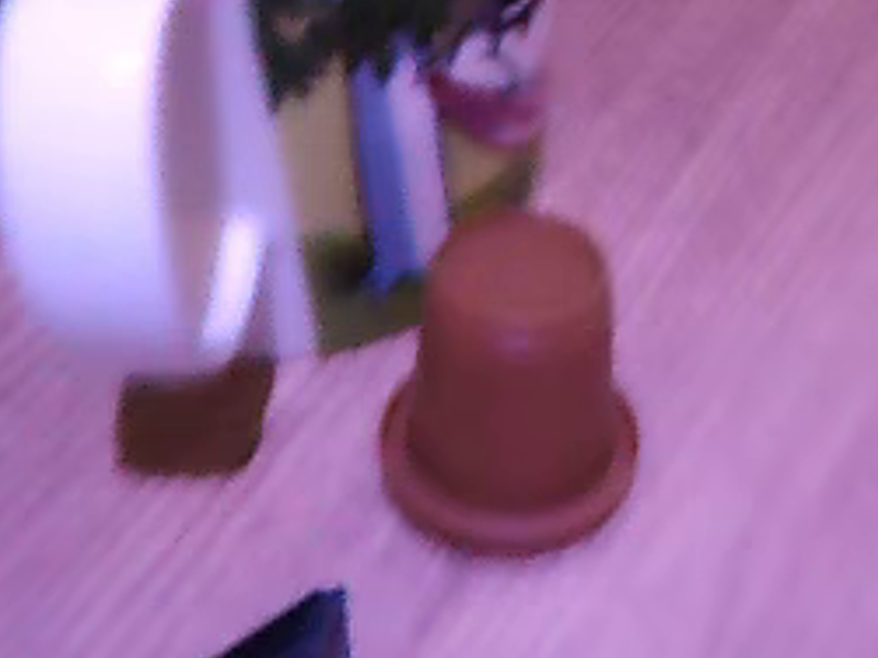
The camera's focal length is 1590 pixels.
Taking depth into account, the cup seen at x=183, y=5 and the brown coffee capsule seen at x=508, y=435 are 54mm apart.
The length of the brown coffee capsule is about 37mm.
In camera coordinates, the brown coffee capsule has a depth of 166mm.
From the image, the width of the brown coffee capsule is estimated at 23mm.
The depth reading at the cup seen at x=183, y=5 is 146mm.
